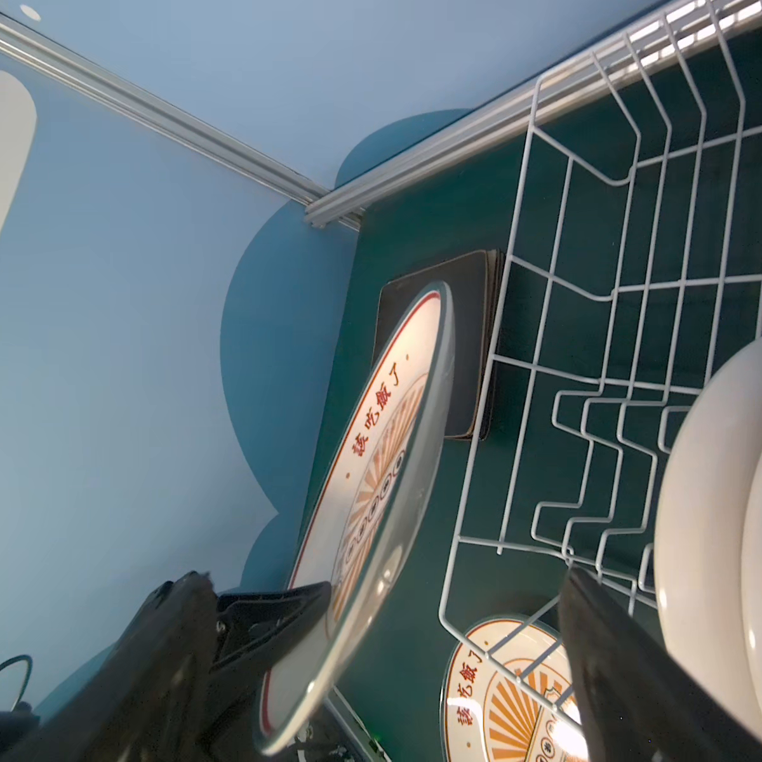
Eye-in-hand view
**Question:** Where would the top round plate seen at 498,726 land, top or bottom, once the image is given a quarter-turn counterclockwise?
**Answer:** top

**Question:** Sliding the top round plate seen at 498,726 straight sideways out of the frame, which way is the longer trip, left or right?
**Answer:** left

